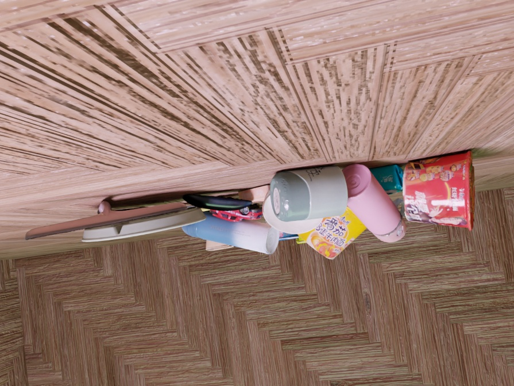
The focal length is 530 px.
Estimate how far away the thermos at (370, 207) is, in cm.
93.0
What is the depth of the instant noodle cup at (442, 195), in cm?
93.0
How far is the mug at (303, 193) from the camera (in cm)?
85.6
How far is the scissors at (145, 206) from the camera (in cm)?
114.5
